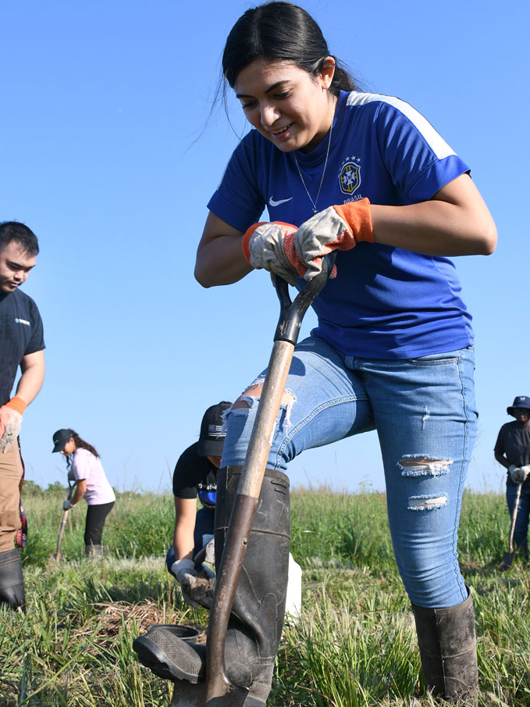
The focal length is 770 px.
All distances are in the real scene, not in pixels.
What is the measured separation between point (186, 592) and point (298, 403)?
7.48 ft

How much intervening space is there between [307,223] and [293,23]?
2.28 ft

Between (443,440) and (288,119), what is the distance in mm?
1129

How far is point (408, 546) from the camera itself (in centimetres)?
247

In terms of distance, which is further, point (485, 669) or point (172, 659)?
point (485, 669)

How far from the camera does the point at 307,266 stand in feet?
7.28

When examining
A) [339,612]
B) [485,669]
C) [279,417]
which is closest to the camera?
[279,417]

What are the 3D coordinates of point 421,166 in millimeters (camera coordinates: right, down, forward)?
(469, -560, 2297)

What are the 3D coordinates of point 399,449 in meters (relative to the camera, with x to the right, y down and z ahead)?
(0.43, 0.31, 2.48)

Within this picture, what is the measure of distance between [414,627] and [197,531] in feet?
6.60

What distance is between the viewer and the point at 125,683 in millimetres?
2645

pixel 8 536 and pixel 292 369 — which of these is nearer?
pixel 292 369

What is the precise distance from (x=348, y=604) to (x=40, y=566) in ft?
18.3

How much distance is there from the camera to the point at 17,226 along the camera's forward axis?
4997 millimetres

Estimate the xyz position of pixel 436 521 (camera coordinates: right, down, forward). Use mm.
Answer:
(547, 534, 2454)

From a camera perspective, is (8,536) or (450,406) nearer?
(450,406)

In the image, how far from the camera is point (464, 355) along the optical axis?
2.54 m

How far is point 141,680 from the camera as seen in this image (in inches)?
107

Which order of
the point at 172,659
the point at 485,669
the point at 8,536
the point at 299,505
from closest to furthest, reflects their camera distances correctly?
the point at 172,659 → the point at 485,669 → the point at 8,536 → the point at 299,505

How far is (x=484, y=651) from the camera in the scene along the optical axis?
3.02 m

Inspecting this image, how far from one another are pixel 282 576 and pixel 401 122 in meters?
1.40

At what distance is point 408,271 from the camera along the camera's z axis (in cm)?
248

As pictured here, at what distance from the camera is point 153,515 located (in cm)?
937
